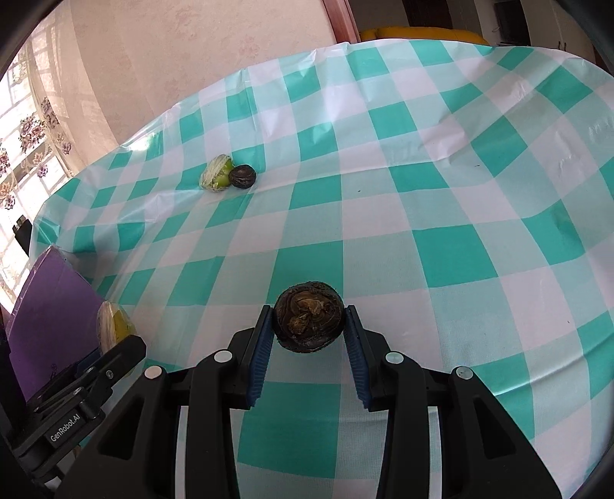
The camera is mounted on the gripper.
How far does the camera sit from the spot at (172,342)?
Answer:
16.6cm
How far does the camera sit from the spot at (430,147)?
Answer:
24.3cm
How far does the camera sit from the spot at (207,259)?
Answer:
22.8cm
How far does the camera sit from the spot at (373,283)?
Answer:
15.6cm
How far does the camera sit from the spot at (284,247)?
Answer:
20.7cm
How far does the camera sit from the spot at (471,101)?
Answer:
19.3cm
